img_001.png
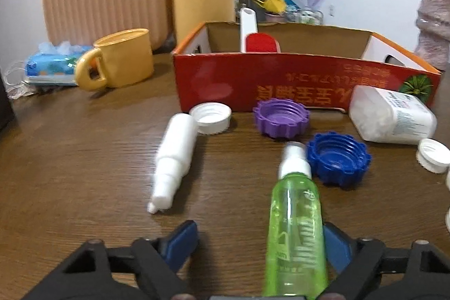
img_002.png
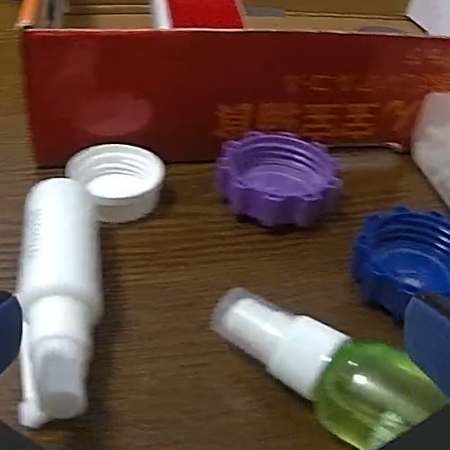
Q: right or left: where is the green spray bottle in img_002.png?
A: right
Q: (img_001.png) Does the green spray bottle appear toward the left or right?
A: right
